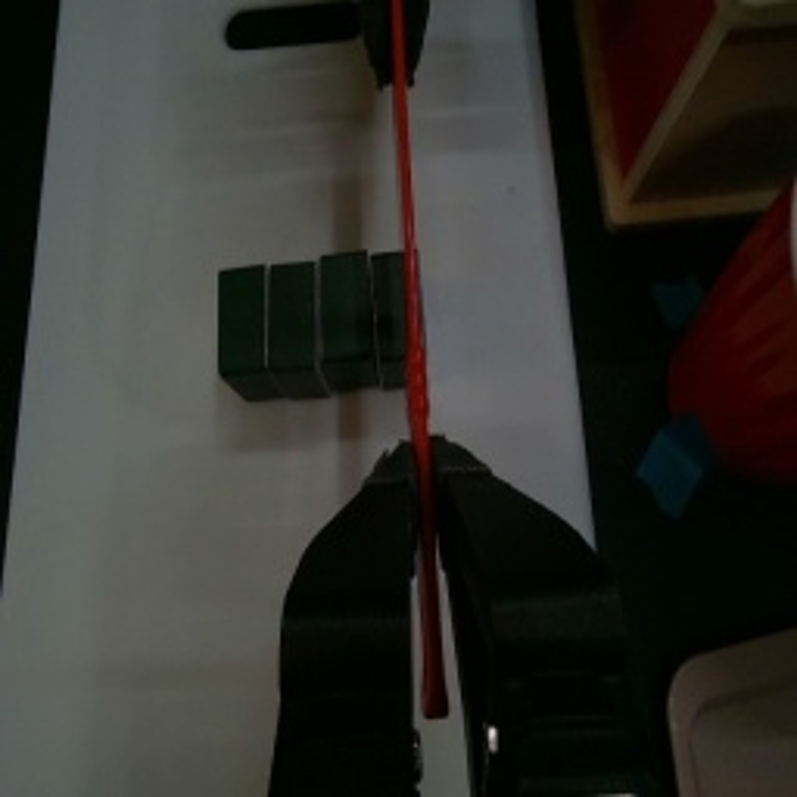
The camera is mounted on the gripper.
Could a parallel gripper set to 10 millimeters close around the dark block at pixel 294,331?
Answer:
No
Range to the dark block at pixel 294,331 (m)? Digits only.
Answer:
0.197
